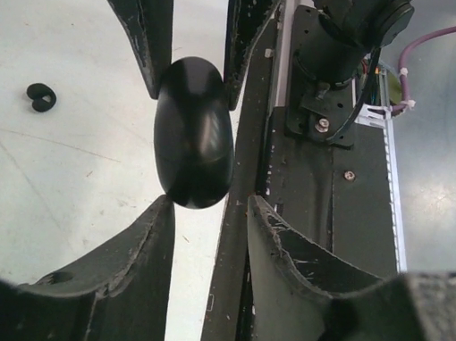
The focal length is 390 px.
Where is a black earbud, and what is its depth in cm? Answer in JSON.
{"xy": [41, 94], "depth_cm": 33.5}
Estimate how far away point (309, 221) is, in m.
0.33
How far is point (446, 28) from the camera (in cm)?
49.1
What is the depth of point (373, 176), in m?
0.36
